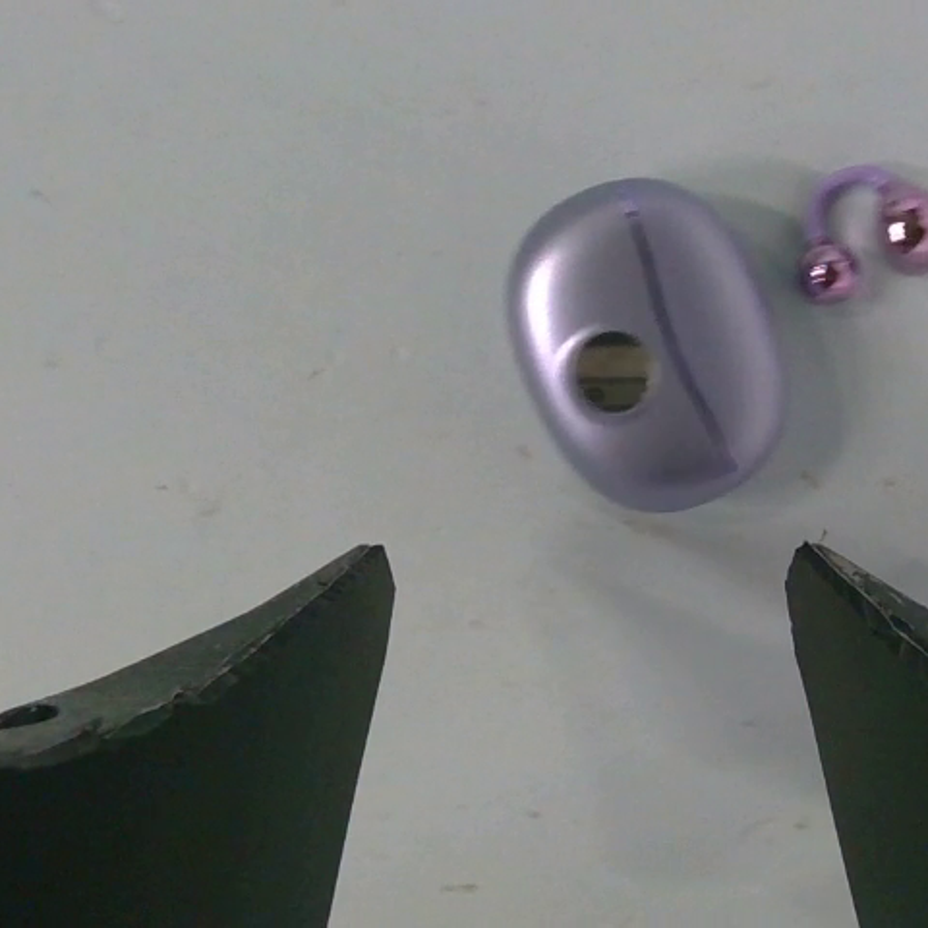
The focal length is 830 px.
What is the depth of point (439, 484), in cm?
18.0
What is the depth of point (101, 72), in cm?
16.1
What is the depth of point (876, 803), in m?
0.10
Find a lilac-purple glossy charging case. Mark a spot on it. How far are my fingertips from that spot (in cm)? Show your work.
Where the fingertips would meet: at (588, 563), depth ≈ 14.9 cm
Lilac-purple glossy charging case: at (633, 265), depth ≈ 14.9 cm
Forward = object depth − fingertip depth = 14.9 − 14.9 = 0.0 cm
Right of the fingertips ≈ 0.8 cm
Down from the fingertips ≈ -5.3 cm
Straight-line distance = √(forward² + right² + down²) = √(0.0² + 0.8² + (-5.3)²) = 5.4 cm
